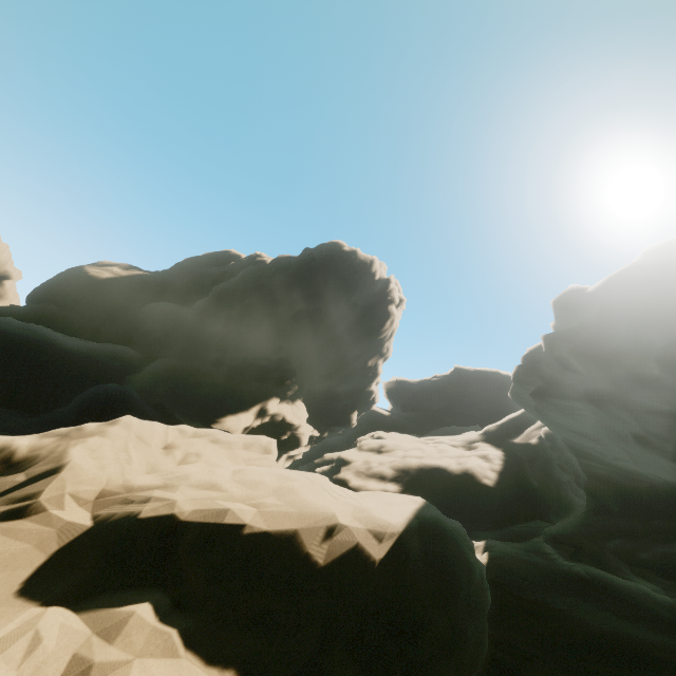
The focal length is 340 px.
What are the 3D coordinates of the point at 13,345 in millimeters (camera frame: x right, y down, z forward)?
(-20555, 501, 21391)

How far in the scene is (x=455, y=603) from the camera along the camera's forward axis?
4.96 metres

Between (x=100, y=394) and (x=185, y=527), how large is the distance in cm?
1878

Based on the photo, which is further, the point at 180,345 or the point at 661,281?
the point at 180,345

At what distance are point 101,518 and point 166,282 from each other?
140ft

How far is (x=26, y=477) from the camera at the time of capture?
5.16 metres

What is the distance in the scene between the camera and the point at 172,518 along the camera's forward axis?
474 cm

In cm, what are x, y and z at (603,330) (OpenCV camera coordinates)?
(637, -19, 811)

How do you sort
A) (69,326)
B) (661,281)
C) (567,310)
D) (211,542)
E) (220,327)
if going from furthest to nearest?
(69,326)
(220,327)
(567,310)
(661,281)
(211,542)

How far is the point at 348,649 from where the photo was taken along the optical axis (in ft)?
13.5

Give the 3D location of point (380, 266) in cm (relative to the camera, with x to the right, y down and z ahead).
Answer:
(518, -863, 4091)

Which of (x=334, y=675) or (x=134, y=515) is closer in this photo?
(x=334, y=675)

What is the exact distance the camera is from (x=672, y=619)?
13.6 metres

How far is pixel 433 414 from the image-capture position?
189ft

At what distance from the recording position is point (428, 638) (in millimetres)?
4543

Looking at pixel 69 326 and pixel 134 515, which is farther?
pixel 69 326

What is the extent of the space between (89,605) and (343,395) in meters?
40.5

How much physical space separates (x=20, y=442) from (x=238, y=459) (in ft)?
12.7

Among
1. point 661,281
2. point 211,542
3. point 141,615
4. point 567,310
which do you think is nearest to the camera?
point 141,615

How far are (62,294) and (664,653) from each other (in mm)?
53234

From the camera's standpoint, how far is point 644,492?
1379cm

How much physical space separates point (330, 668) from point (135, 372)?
96.1 ft

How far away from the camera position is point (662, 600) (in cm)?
1341
